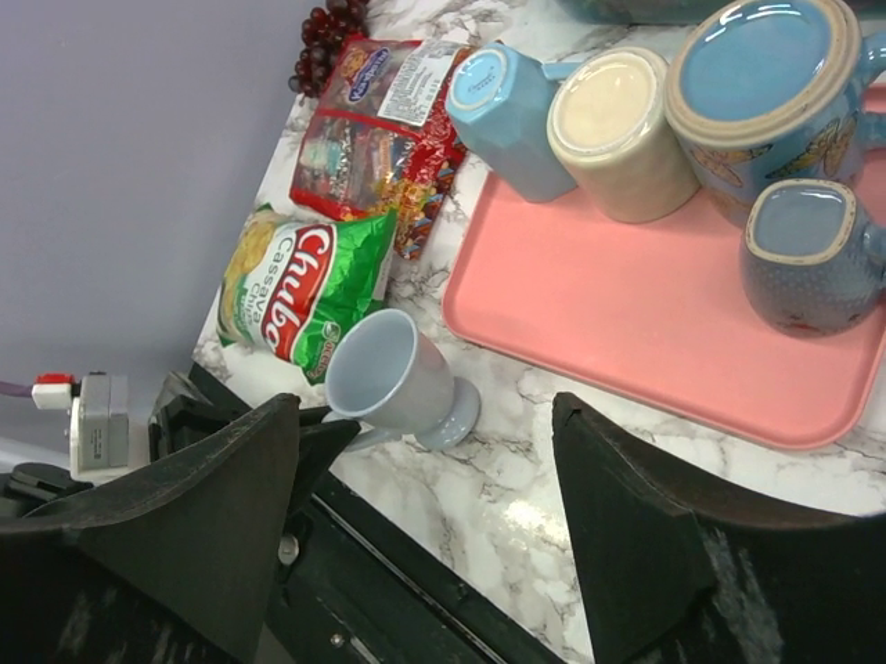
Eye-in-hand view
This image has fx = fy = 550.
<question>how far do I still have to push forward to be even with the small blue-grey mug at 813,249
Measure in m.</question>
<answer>0.11 metres</answer>
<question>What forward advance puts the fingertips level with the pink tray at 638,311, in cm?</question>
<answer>17 centimetres</answer>
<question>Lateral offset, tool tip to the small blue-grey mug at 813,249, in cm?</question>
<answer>right: 17 centimetres</answer>
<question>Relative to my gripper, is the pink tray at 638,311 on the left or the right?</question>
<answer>right</answer>
